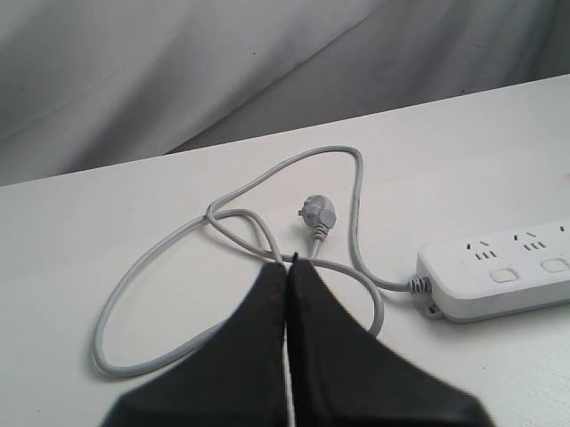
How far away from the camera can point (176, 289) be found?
0.399 m

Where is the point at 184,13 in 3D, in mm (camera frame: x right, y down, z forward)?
(-161, -294, 720)

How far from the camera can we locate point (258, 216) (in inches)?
18.69

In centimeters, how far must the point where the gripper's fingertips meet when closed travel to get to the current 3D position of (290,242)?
31.6

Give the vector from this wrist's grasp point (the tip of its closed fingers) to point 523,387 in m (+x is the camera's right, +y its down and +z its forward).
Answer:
(0.150, 0.091, 0.160)

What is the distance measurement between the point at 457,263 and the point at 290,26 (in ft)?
1.945

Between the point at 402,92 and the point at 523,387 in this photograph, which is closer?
the point at 523,387

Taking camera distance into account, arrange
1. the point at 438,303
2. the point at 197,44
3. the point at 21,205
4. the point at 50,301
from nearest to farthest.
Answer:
1. the point at 438,303
2. the point at 50,301
3. the point at 21,205
4. the point at 197,44

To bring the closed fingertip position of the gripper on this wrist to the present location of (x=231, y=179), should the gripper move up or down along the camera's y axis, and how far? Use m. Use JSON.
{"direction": "up", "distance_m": 0.050}

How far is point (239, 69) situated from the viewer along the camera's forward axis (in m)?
0.806

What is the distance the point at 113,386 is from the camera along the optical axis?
0.320 meters

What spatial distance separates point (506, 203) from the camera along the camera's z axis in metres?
0.443

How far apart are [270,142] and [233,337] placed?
571 millimetres

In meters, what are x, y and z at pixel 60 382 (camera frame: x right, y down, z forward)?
(-0.166, 0.140, 0.329)

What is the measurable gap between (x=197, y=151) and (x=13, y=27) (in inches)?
12.73

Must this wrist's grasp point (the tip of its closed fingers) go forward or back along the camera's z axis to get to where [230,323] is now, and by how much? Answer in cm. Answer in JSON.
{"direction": "back", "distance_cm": 3.5}

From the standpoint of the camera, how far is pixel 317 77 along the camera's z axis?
0.870 m

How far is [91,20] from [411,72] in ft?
2.025

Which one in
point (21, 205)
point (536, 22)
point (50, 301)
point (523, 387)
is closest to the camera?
point (523, 387)

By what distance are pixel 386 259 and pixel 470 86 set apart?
72.9 cm

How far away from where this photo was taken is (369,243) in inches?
16.43

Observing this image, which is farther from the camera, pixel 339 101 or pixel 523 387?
pixel 339 101

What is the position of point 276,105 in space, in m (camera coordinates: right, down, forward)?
(-0.014, -0.176, 0.874)

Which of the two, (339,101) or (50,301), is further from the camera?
(339,101)

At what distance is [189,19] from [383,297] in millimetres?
574

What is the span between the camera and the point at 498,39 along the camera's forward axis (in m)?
0.923

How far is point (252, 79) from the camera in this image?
82.6cm
